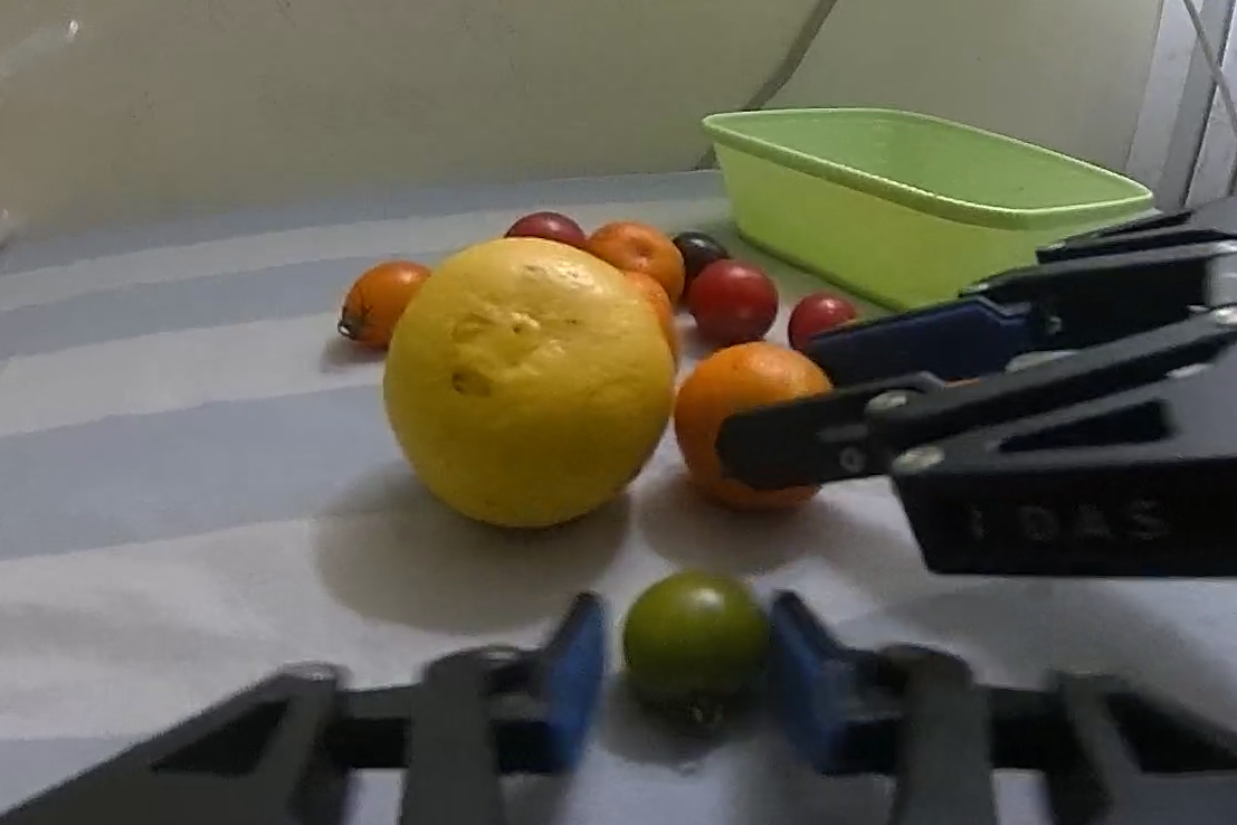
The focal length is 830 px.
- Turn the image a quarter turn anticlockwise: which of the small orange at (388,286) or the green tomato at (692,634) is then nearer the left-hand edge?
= the small orange
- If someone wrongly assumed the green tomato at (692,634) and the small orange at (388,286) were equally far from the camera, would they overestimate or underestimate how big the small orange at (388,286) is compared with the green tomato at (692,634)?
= underestimate
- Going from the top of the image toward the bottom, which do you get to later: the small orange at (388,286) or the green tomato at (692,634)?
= the green tomato
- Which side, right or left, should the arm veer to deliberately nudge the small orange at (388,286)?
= left
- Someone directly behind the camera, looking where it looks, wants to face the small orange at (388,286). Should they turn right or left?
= left
